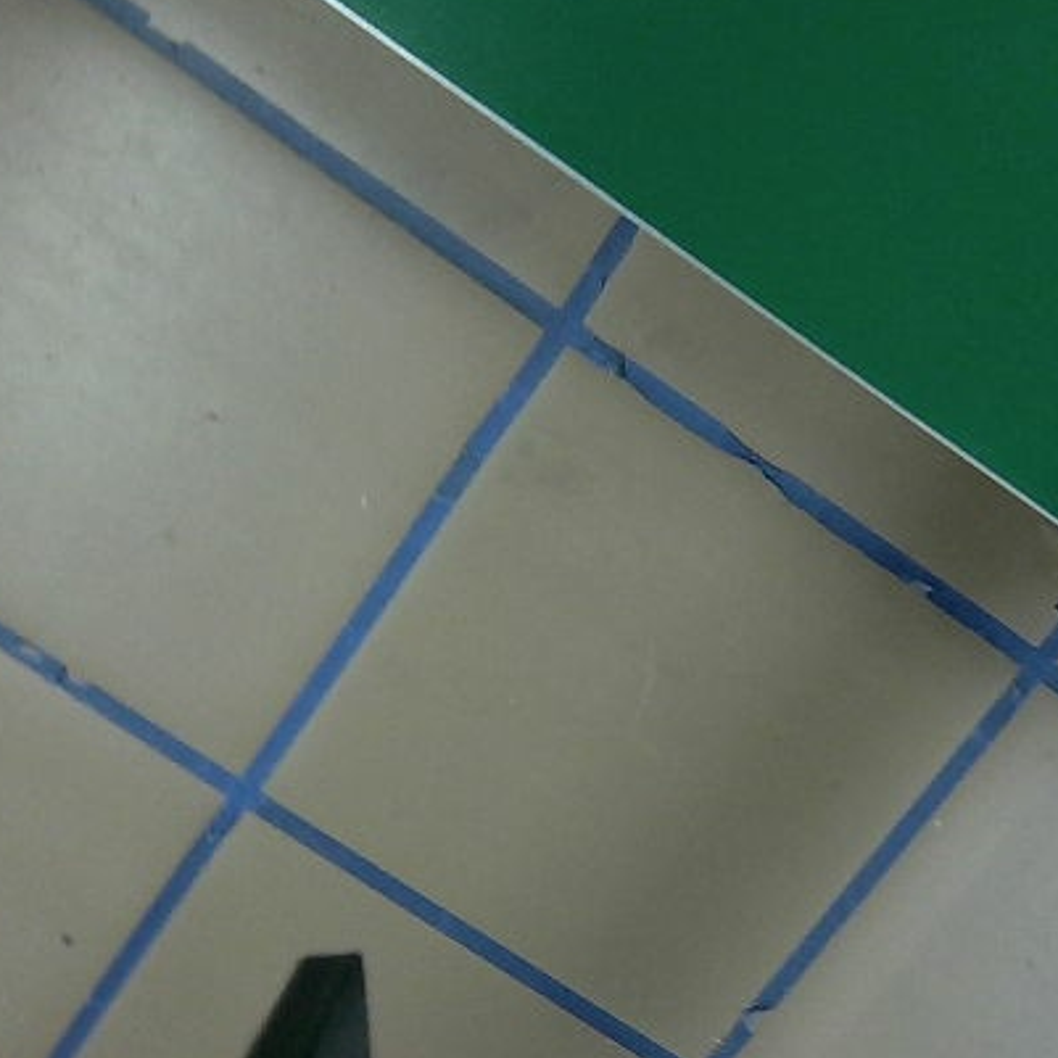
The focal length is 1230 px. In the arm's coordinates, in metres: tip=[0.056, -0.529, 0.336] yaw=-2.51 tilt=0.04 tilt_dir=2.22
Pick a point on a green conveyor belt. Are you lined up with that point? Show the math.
Green conveyor belt: at (908, 114)
Where the gripper would land: (672, 550)
Error right in the picture ~ 0.077 m
Error up in the picture ~ 0.153 m
Picture right, in the arm's axes = (cos(yaw), sin(yaw)) = (cos(-2.51), sin(-2.51)) = (-0.807, -0.590)
Picture up, in the arm's axes = (-sin(yaw), cos(yaw)) = (0.590, -0.807)
Move = error right * picture right + error up * picture up = 0.077 * (-0.807, -0.590) + 0.153 * (0.590, -0.807) = (0.028, -0.169) m
New position = tip + move = (0.056, -0.529) + (0.028, -0.169) = (0.084, -0.698) m
Distance to move = sqrt(0.028**2 + (-0.169)**2) = 0.171 m
Lined up (within 0.02 m)? 0.171 >= 0.02, so no
